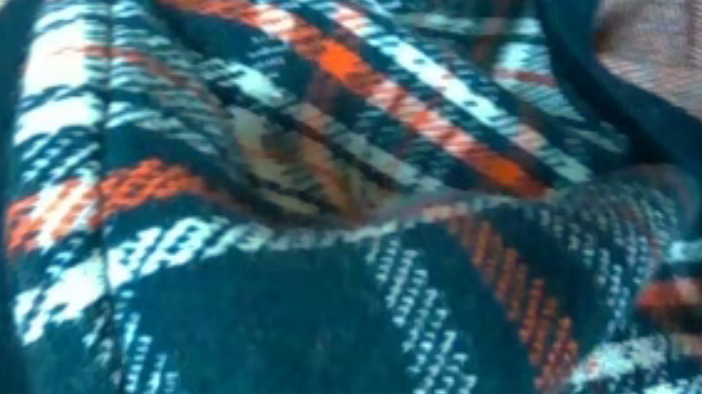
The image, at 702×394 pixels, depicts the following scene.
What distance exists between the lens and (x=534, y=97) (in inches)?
6.27

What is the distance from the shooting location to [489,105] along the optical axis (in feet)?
0.496

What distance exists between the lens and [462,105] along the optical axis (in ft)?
0.488

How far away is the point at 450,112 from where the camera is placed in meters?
0.148

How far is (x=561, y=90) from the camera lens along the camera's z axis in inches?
6.28

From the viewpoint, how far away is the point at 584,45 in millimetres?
156

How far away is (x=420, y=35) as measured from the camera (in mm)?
158
